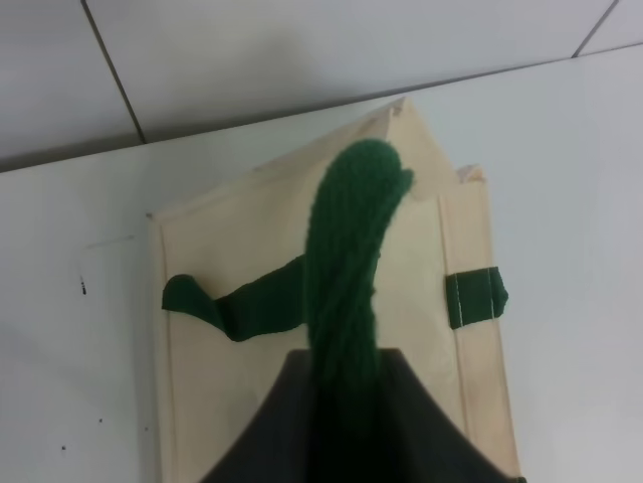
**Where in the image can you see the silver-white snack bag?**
No silver-white snack bag in view, so I can't say.

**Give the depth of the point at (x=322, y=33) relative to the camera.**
~47.9 centimetres.

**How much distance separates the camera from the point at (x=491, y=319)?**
~49.9 centimetres.

